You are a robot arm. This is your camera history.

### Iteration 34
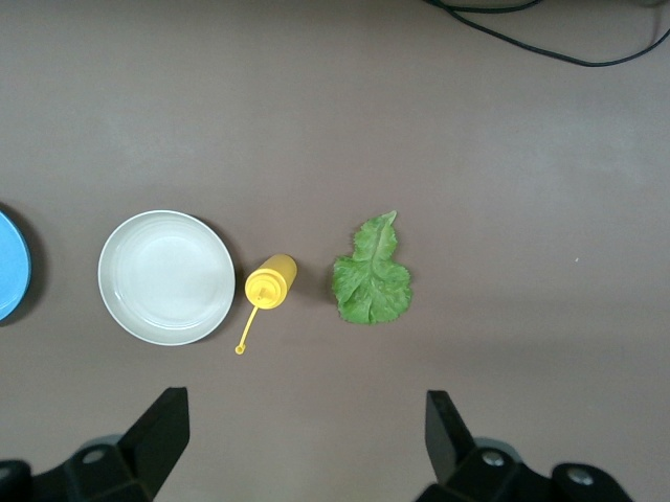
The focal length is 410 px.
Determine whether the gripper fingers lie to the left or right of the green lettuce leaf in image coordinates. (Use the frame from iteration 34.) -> Left.

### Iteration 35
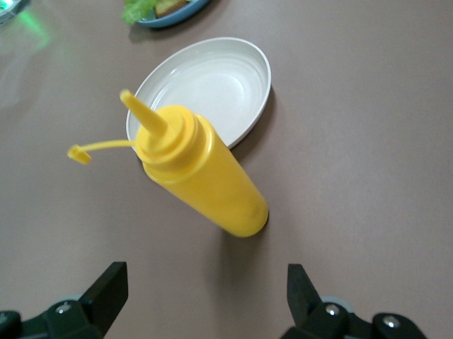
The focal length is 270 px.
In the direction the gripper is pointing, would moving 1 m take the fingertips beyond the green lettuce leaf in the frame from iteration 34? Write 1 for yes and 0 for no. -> 1
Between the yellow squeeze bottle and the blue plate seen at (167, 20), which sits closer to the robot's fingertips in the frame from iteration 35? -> The yellow squeeze bottle.
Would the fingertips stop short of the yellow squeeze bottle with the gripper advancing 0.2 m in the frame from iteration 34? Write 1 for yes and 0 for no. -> 1
